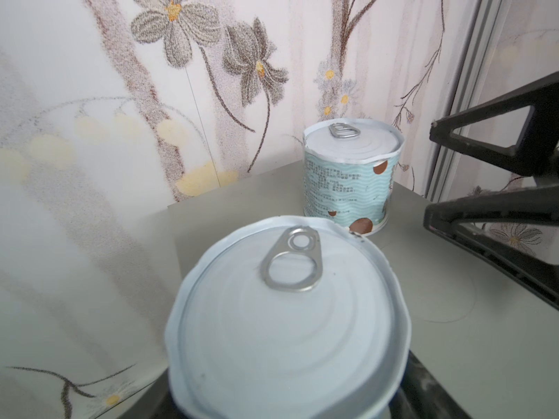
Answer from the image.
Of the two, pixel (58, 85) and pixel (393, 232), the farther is pixel (58, 85).
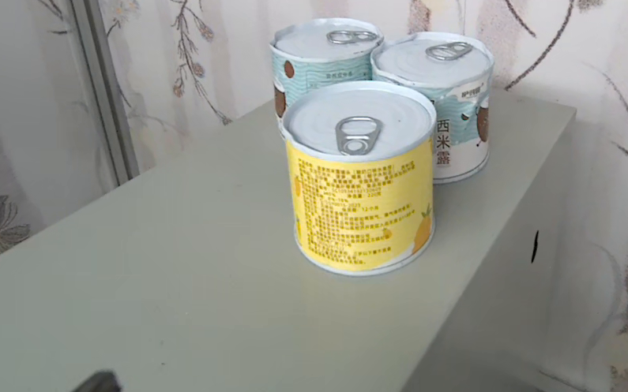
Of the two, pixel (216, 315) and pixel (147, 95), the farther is pixel (147, 95).
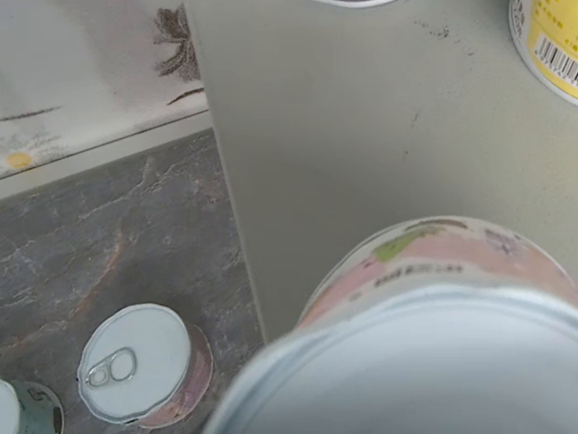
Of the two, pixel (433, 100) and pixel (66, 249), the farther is pixel (66, 249).
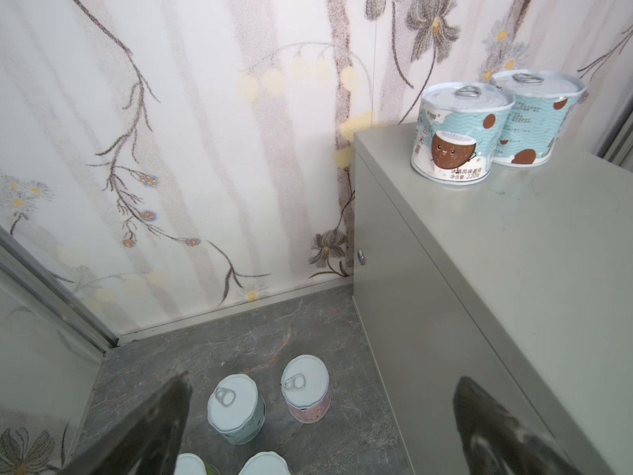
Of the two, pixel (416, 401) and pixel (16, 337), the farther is pixel (16, 337).
